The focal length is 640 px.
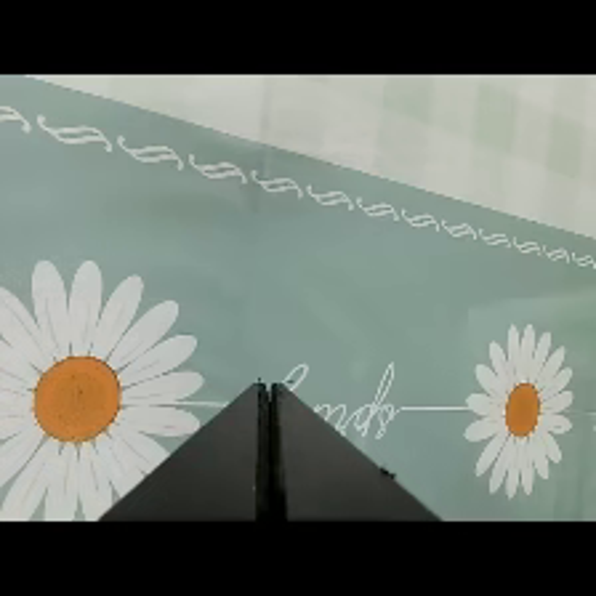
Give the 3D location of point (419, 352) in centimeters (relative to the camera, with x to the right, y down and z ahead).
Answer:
(8.8, 2.7, 39.7)

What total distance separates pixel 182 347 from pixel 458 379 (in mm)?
200

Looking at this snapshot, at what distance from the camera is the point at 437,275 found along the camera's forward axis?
403 mm

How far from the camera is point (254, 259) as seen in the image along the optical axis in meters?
0.33

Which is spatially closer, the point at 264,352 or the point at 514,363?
the point at 264,352

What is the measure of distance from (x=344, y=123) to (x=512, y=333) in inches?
7.77

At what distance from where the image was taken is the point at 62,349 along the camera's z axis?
276mm

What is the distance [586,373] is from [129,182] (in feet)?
1.28

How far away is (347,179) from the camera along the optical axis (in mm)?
359

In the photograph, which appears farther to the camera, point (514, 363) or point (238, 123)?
point (514, 363)

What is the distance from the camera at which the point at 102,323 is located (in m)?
0.28

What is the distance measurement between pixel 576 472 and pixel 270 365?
0.30 metres

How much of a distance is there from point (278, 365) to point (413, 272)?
111 millimetres

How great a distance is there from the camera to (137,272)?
294 mm

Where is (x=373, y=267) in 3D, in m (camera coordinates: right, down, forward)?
(0.056, -0.024, 0.373)

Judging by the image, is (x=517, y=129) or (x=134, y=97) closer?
(x=134, y=97)

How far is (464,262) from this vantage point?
417 millimetres

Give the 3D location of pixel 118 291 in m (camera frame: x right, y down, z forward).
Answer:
(-0.072, -0.008, 0.289)

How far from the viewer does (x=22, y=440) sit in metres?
0.27

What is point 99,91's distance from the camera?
0.922 feet
